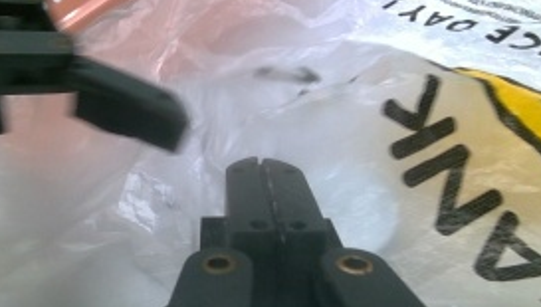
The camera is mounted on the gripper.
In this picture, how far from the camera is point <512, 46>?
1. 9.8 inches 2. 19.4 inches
1.
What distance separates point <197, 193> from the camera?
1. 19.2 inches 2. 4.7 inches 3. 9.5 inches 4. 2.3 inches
3.
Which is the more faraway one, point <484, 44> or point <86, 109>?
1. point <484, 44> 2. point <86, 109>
1.
